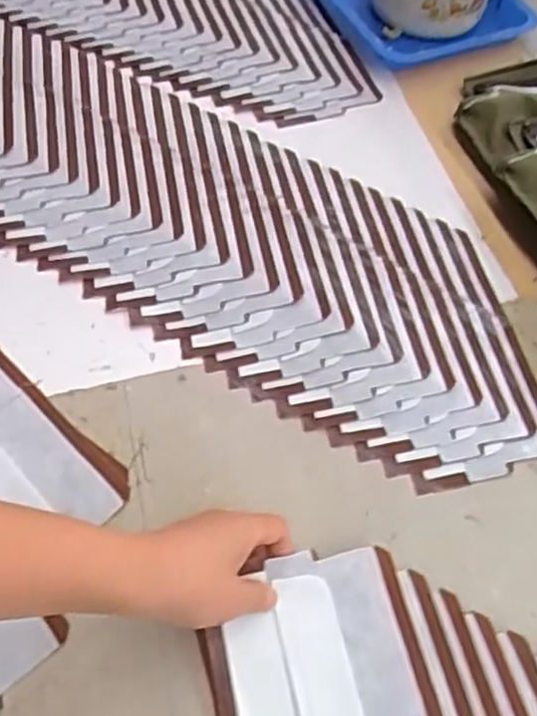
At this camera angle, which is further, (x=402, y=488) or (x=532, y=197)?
(x=532, y=197)

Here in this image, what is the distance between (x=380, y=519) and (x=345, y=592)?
60 millimetres

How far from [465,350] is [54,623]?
35.4 cm

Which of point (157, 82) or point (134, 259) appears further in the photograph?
point (157, 82)

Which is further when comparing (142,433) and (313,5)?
(313,5)

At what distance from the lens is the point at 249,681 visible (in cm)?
44.6

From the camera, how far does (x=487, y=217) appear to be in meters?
0.648

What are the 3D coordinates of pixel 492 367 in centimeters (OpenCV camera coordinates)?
(18.1, 0.8, 56.1)

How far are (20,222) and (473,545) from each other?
0.468m

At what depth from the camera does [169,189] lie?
65.1 cm

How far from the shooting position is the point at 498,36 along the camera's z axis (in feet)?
2.434

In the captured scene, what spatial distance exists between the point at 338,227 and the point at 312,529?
26.9 centimetres

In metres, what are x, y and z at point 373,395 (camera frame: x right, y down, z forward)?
(0.081, 0.029, 0.546)

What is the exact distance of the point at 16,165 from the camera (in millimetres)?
664

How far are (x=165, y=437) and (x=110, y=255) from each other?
0.591 feet

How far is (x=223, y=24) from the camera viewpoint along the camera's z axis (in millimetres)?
793

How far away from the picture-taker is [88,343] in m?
0.575

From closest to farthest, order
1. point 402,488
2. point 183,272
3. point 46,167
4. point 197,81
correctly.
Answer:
point 402,488 → point 183,272 → point 46,167 → point 197,81

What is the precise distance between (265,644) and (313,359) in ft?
0.684

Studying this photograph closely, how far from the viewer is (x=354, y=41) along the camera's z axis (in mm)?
778

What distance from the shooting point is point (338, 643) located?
452mm

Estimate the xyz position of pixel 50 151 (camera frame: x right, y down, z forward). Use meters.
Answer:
(-0.210, -0.199, 0.670)

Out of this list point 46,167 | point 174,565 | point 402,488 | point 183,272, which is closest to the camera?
point 174,565
